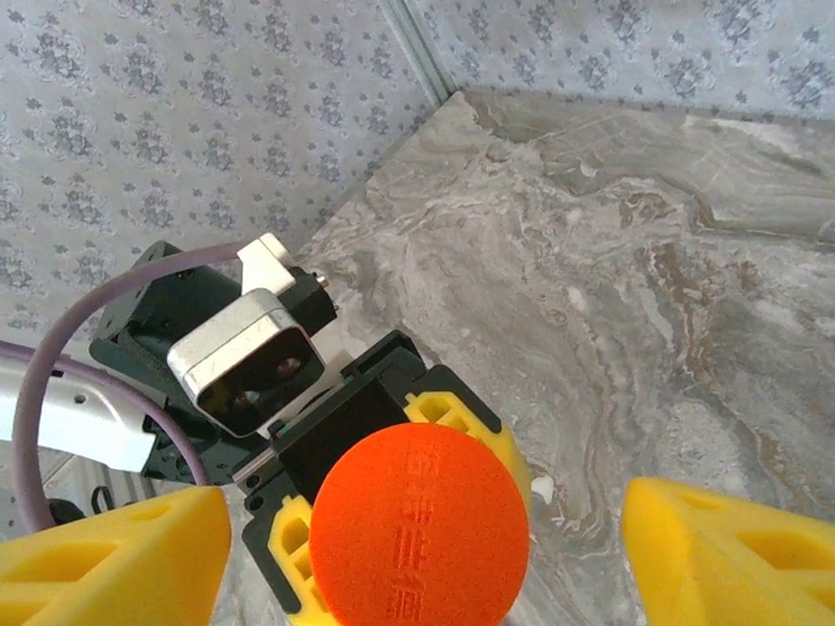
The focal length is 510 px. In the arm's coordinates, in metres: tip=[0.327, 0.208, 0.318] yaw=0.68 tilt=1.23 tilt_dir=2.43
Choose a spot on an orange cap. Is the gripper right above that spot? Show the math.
Orange cap: at (419, 522)
Spot straight below the gripper: (468, 541)
Error right in the picture ≈ -0.009 m
Error up in the picture ≈ 0.005 m
Picture right, in the arm's axes = (cos(yaw), sin(yaw)) = (cos(0.68), sin(0.68)) = (0.778, 0.629)
Picture up, in the arm's axes = (-sin(yaw), cos(yaw)) = (-0.629, 0.778)
Move = error right · picture right + error up · picture up = -0.009 · (0.778, 0.629) + 0.005 · (-0.629, 0.778) = (-0.010, -0.002) m
Goal = tip + move = (0.327, 0.208) + (-0.010, -0.002) = (0.317, 0.206) m
Distance to move = √((-0.010)² + (-0.002)²) = 0.010 m
Lined up (within 0.02 m)? 0.010 < 0.02, so yes
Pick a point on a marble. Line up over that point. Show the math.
Marble: at (619, 270)
Spot straight below the gripper: (468, 541)
Error right in the picture ≈ 0.066 m
Error up in the picture ≈ 0.313 m
Picture right, in the arm's axes = (cos(yaw), sin(yaw)) = (cos(0.68), sin(0.68)) = (0.778, 0.629)
Picture up, in the arm's axes = (-sin(yaw), cos(yaw)) = (-0.629, 0.778)
Move = error right · picture right + error up · picture up = 0.066 · (0.778, 0.629) + 0.313 · (-0.629, 0.778) = (-0.146, 0.285) m
Goal = tip + move = (0.327, 0.208) + (-0.146, 0.285) = (0.181, 0.493) m
Distance to move = √((-0.146)² + 0.285²) = 0.320 m
Lined up already (within 0.02 m)? 0.320 ≥ 0.02, so no
